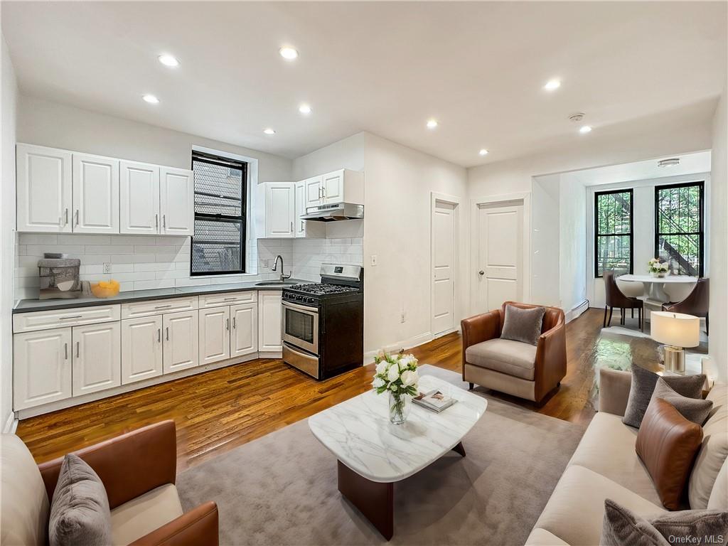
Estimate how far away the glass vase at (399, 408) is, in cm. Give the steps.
Edge pixels: (396, 392), (393, 424)
True size ≈ 18.4 cm
Size in the image = √((396 − 393)² + (424 − 392)²) = 32 px
Focal length ≈ 340 px
Distance from the camera = focal length × true size ÷ size in the image = 340 × 18.4 ÷ 32 = 195.5 cm
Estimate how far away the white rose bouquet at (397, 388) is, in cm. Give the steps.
Edge pixels: (400, 349), (396, 424)
True size ≈ 41.5 cm
Size in the image = √((400 − 396)² + (424 − 349)²) = 75 px
Distance from the camera = focal length × true size ÷ size in the image = 340 × 41.5 ÷ 75 = 188.1 cm
